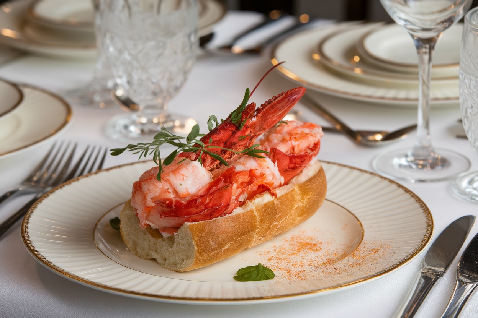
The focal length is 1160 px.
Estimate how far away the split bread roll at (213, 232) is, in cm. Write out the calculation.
Edges: (124, 243), (325, 197)
Real span ≈ 12.6 cm
Apparent span = sqrt((325 - 124)^2 + (243 - 197)^2) = 206 px
Distance from the camera = focal length * real span / apparent span = 1160 * 12.6 / 206 = 71.0 cm
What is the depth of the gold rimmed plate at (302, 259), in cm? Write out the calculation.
Edges: (20, 231), (432, 231)
Real span ≈ 25.3 cm
Apparent span = 432 - 20 = 412 px
Distance from the camera = focal length * real span / apparent span = 1160 * 25.3 / 412 = 71.2 cm
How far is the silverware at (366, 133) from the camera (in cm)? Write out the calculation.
Edges: (284, 119), (408, 133)
Real span ≈ 9.5 cm
Apparent span = sqrt((408 - 284)^2 + (133 - 119)^2) = 125 px
Distance from the camera = focal length * real span / apparent span = 1160 * 9.5 / 125 = 88.2 cm
